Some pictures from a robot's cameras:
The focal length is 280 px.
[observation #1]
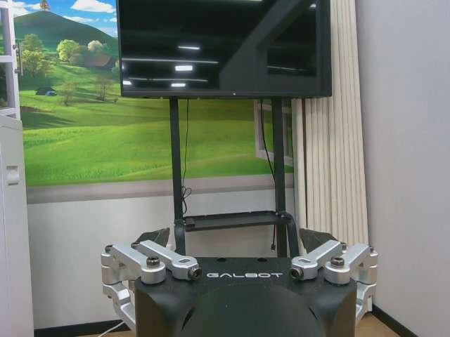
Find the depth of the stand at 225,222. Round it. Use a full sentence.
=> The camera sees the stand at 225,222 at a depth of 1.2 metres.
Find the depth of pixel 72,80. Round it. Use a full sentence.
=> The depth at pixel 72,80 is 1.3 metres.
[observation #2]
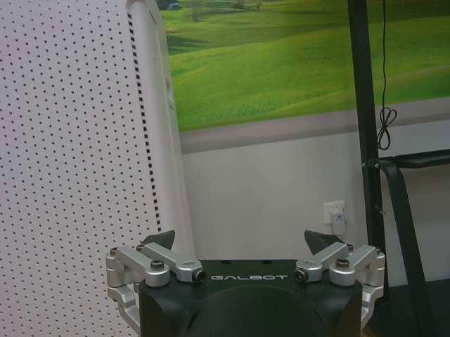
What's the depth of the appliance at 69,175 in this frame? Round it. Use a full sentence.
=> The range from the camera to the appliance at 69,175 is 0.5 metres.
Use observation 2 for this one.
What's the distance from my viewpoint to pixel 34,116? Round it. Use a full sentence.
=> Measured from the camera, pixel 34,116 is 0.5 metres away.
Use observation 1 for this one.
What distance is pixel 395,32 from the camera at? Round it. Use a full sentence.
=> Pixel 395,32 is at a depth of 1.2 metres.
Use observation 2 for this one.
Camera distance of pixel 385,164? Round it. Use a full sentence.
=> From the lens, pixel 385,164 is about 0.8 metres away.
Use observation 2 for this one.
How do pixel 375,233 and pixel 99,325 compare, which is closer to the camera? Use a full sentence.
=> From the camera's viewpoint, the closer of pixel 375,233 and pixel 99,325 is pixel 99,325.
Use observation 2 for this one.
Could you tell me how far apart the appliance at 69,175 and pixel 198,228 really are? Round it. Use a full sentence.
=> Measured point to point, the appliance at 69,175 and pixel 198,228 are 0.6 metres apart.
